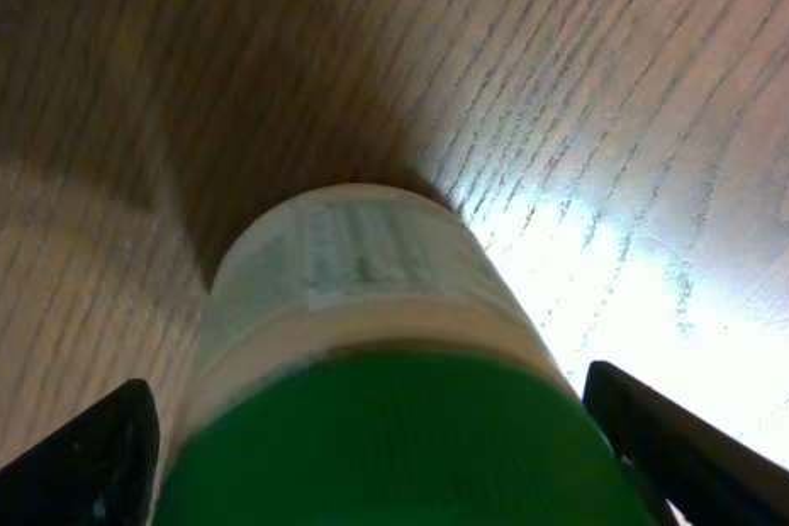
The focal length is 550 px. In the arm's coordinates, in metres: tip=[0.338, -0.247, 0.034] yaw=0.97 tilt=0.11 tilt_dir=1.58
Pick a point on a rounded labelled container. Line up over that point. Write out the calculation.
Rounded labelled container: at (384, 408)
Spot straight below the gripper: (342, 295)
Offset right in the picture ≈ 0.001 m
Offset up in the picture ≈ 0.026 m (measured in the arm's xy plane; from this camera angle, the point appears below the landing spot)
Picture right, in the arm's axes = (cos(yaw), sin(yaw)) = (cos(0.97), sin(0.97)) = (0.565, 0.825)
Picture up, in the arm's axes = (-sin(yaw), cos(yaw)) = (-0.825, 0.565)
Move = offset right × picture right + offset up × picture up = 0.001 × (0.565, 0.825) + 0.026 × (-0.825, 0.565) = (-0.021, 0.016) m
New position = tip + move = (0.338, -0.247) + (-0.021, 0.016) = (0.317, -0.231) m
Distance to move = √((-0.021)² + 0.016²) = 0.026 m
Lined up before moving (within 0.02 m)? 0.026 ≥ 0.02, so no
